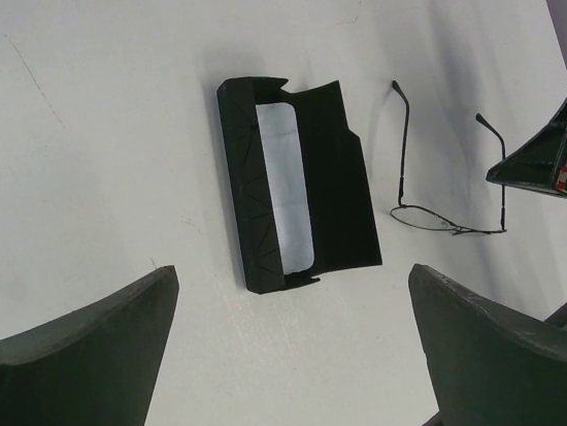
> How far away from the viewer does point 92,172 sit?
About 0.276 metres
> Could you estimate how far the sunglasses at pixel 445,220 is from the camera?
About 0.422 metres
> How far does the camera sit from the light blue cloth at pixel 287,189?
About 0.330 metres
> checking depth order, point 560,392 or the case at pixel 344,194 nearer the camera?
Point 560,392
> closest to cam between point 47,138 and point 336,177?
Point 47,138
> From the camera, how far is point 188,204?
About 0.302 metres
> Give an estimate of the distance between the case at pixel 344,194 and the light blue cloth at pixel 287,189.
About 0.048 metres
